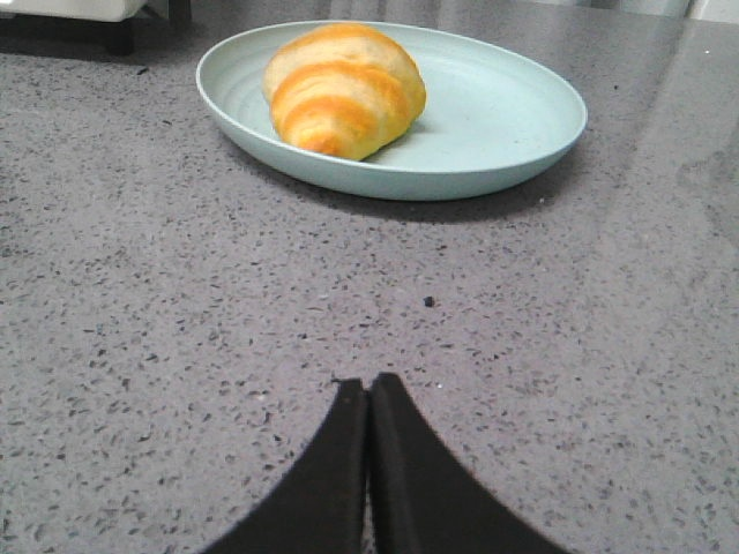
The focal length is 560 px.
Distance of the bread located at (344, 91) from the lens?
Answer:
Close to 0.257 m.
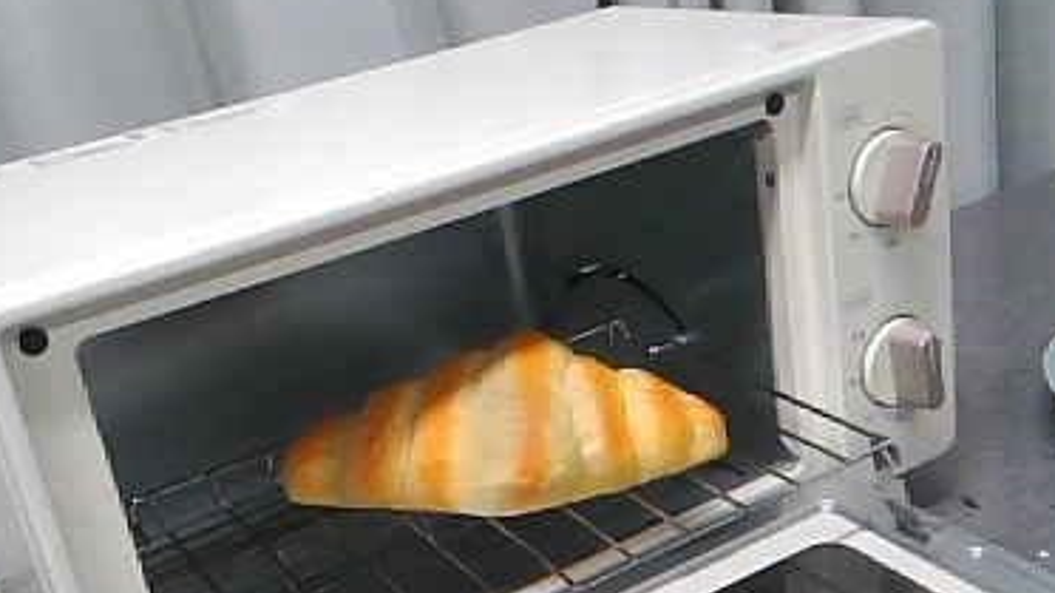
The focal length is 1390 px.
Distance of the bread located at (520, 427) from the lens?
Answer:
Close to 0.457 m.
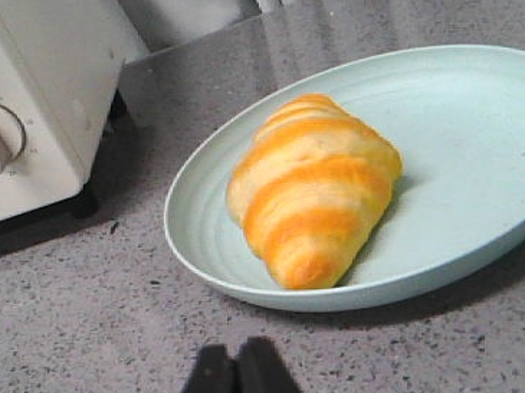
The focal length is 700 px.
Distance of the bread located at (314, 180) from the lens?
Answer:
Close to 0.300 m.
